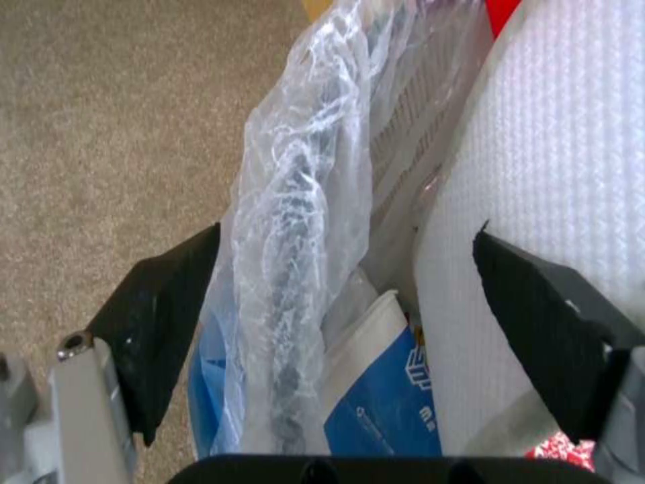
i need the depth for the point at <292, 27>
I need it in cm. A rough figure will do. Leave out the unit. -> 47
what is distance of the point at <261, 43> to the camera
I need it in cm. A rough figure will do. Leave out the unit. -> 45
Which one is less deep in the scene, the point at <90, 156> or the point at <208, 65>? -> point at <90, 156>
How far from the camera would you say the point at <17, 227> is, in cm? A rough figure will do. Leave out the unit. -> 33
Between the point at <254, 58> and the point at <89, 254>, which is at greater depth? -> point at <254, 58>
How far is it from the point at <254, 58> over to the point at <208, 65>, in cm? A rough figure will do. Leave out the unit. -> 6
